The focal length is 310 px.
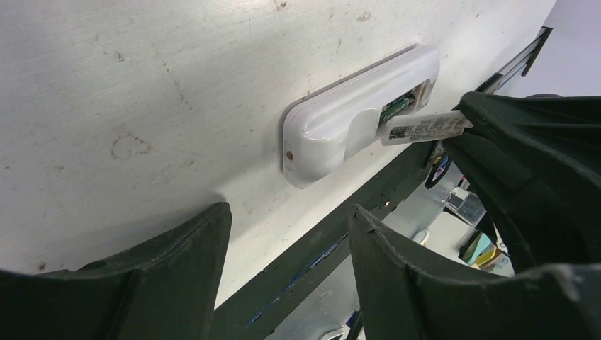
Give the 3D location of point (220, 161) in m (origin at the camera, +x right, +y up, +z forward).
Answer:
(-0.034, 0.005, 0.133)

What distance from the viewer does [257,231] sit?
0.620 feet

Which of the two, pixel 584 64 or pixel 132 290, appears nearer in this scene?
pixel 132 290

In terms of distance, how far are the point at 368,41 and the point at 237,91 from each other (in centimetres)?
8.6

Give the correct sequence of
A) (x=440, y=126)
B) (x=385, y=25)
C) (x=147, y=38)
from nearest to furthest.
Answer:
(x=147, y=38) < (x=385, y=25) < (x=440, y=126)

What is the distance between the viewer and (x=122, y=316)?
0.197ft

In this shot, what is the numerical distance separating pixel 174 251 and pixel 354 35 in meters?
0.13

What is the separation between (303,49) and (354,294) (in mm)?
547

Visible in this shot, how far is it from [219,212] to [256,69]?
0.06 metres

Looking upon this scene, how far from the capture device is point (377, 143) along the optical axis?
0.25 meters

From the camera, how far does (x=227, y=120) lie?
123mm

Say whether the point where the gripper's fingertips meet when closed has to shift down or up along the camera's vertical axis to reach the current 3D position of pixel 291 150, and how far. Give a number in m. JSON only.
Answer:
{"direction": "up", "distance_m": 0.028}

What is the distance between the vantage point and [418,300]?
2.39 inches

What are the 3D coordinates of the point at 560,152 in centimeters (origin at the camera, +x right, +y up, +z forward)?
(11.7, 0.9, 13.5)

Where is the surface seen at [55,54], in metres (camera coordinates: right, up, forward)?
(-0.058, 0.029, 0.073)

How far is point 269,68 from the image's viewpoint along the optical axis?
0.408ft

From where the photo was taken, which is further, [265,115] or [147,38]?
[265,115]

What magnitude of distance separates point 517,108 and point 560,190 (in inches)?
2.34

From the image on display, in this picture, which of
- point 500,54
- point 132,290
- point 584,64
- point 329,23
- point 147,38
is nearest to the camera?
point 132,290

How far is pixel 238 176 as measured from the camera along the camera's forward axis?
14.7 centimetres

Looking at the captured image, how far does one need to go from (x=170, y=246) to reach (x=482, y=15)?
0.32m

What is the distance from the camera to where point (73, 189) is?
0.09 meters

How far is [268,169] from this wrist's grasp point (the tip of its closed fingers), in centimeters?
2.5

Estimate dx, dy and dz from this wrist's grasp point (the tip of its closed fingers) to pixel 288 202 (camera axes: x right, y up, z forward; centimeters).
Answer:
(-0.1, -0.2, 4.8)

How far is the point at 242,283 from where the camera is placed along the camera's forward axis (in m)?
0.21

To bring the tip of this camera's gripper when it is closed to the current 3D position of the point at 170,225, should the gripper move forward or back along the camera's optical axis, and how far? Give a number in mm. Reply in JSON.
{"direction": "back", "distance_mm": 18}

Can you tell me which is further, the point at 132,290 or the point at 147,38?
the point at 147,38
